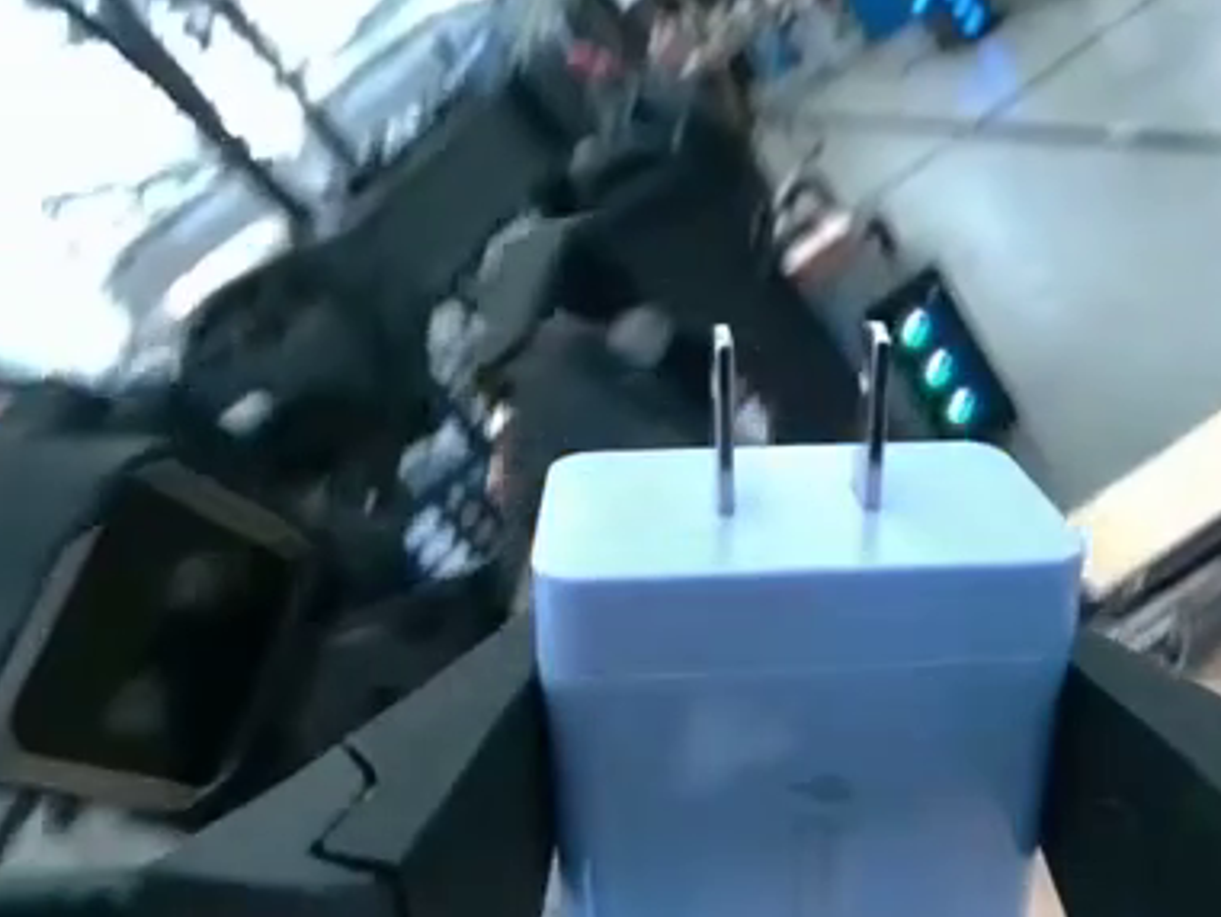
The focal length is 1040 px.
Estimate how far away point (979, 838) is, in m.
0.09
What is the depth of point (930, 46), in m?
5.76
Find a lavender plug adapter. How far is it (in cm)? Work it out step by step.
Position in the image: (799, 735)
Endpoints: (555, 763), (1048, 731)
Span in pixels = √((1048 − 555)² + (763 − 731)²) = 494 px
Real span ≈ 4.1 cm
Distance = focal length × real span ÷ span in pixels = 1040 × 4.1 ÷ 494 = 8.6 cm
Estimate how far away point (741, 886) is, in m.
0.09
